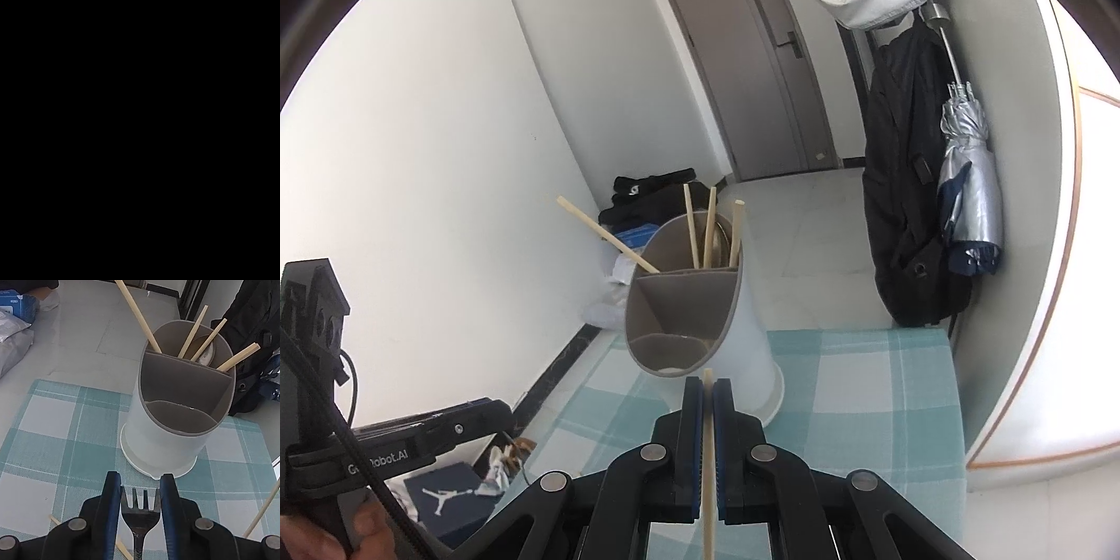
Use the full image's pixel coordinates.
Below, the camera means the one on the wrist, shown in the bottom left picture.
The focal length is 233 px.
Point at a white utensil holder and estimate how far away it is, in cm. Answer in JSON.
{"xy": [165, 426], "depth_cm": 23.5}
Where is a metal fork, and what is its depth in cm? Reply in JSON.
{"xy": [138, 528], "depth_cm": 11.4}
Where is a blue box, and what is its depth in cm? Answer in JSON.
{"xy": [6, 302], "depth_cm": 95.9}
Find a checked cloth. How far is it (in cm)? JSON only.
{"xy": [48, 430], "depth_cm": 31.9}
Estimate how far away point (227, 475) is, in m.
0.342
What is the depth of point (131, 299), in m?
0.211
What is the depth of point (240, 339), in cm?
46.4
